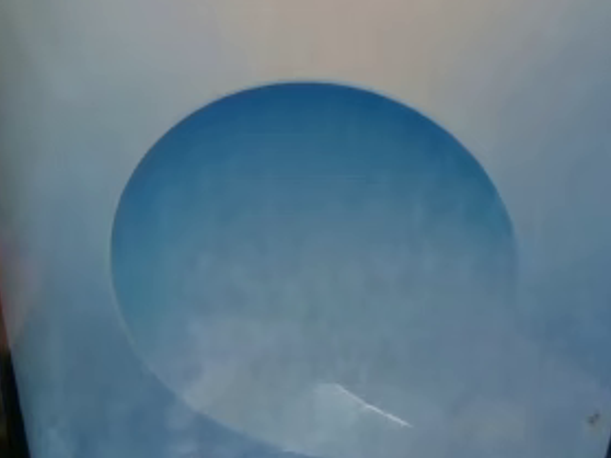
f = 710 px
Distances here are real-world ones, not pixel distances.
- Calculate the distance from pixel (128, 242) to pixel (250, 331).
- 0.017 m.
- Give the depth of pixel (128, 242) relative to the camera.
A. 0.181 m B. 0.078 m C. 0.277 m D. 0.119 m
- B. 0.078 m
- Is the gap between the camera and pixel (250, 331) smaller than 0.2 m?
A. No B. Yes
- B. Yes
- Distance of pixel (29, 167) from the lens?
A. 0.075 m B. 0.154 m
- A. 0.075 m
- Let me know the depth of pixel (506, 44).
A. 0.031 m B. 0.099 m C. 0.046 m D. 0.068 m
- D. 0.068 m
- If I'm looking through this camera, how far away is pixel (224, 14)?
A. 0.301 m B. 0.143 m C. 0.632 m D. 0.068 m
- D. 0.068 m
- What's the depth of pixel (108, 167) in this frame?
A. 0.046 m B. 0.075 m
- B. 0.075 m
